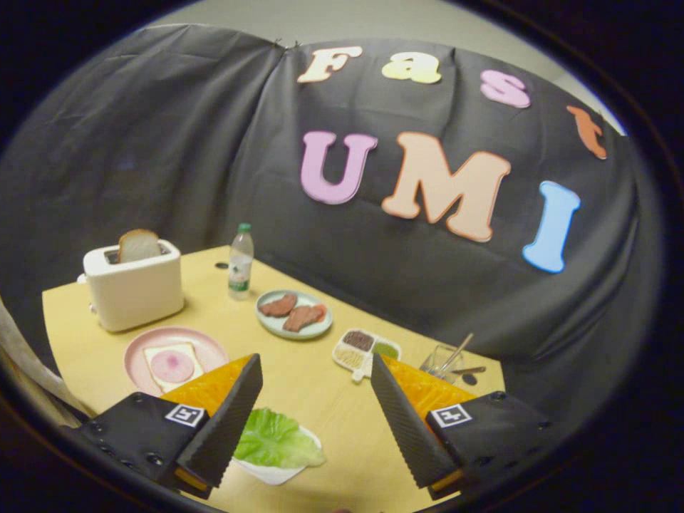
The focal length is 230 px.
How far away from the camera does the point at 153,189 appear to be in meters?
0.660

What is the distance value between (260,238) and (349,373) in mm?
760

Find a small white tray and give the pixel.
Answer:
[271, 474]

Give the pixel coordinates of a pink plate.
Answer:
(135, 364)

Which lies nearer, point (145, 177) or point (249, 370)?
point (249, 370)

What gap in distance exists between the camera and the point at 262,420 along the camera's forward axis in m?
0.276

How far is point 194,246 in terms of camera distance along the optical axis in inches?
36.11

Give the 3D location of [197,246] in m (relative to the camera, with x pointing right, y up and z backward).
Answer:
(-0.663, 0.062, -0.932)

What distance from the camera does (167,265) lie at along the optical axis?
0.385 m

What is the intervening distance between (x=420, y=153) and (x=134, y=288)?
862 mm

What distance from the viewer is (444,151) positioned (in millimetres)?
620

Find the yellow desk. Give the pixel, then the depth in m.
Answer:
[307, 385], 0.399 m

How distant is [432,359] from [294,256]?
68.3 centimetres

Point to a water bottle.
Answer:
(240, 261)

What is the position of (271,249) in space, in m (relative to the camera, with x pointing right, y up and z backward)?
(-0.306, 0.039, -0.978)

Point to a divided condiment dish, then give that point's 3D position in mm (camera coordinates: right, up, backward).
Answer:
(366, 348), at (63, -257, -533)

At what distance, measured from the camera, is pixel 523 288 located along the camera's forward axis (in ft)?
1.902

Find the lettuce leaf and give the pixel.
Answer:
[274,439]

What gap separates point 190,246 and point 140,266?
2.169 ft

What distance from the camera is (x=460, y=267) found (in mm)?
671

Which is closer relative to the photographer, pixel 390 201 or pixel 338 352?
pixel 338 352

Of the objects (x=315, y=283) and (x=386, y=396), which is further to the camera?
(x=315, y=283)

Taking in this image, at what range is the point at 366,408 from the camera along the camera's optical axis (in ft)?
1.204
